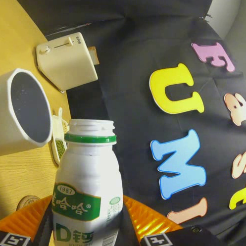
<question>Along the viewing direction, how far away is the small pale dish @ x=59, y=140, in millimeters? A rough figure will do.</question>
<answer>388 mm.</answer>
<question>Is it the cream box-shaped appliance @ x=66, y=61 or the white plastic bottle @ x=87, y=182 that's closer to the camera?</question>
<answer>The white plastic bottle.</answer>
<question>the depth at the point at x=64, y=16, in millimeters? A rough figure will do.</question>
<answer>684 mm.</answer>
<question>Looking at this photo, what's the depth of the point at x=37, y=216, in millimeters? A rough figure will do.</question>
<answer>86 mm.</answer>
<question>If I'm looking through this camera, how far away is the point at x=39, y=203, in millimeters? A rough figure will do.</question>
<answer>107 mm.</answer>
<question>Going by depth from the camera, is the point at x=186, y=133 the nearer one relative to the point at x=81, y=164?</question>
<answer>No.</answer>
